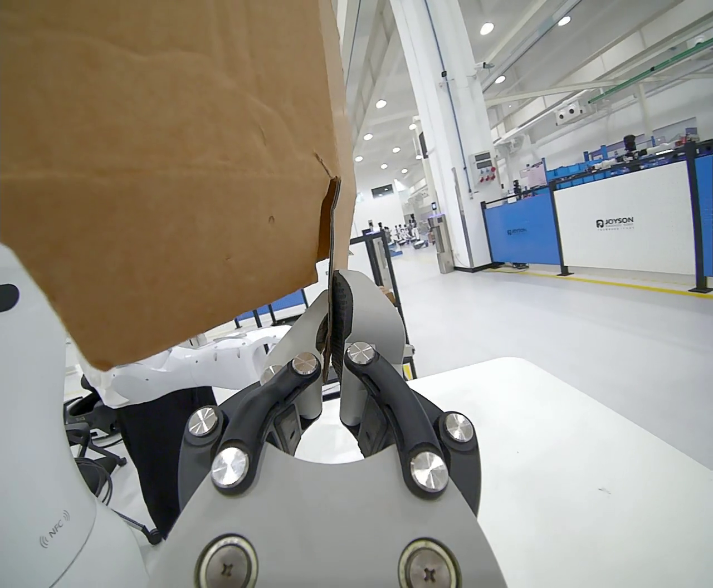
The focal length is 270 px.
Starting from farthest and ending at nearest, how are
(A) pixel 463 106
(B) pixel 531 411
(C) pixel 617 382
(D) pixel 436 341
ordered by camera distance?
1. (A) pixel 463 106
2. (D) pixel 436 341
3. (C) pixel 617 382
4. (B) pixel 531 411

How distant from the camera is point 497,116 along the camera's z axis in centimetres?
491.1

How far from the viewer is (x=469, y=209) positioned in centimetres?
394.8

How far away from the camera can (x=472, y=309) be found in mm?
2905

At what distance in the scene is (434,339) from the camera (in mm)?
2444

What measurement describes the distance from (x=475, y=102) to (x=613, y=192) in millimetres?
2107

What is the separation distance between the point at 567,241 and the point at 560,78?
3.124 meters

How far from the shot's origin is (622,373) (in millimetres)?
1370

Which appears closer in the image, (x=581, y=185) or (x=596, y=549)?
(x=596, y=549)

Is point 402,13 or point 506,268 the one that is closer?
point 402,13

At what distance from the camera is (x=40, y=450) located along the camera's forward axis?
0.242 m

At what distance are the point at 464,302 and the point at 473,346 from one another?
3.805 ft

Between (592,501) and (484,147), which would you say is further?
(484,147)

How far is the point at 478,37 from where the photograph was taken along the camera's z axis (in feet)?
11.871

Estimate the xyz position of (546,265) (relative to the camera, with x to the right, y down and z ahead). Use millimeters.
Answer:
(3030, -429, 3651)

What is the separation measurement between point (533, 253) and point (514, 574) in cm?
418.4

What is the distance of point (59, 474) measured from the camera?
258 millimetres

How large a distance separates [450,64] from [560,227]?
247.3cm

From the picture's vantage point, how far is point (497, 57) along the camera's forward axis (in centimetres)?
386.1

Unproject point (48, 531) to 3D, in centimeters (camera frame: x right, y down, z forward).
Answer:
(-26.0, 21.5, 22.8)

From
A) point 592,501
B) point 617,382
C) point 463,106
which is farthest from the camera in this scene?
point 463,106

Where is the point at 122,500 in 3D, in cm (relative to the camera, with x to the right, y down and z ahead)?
(-125.9, 122.3, 159.1)

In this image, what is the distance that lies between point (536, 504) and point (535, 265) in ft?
14.481
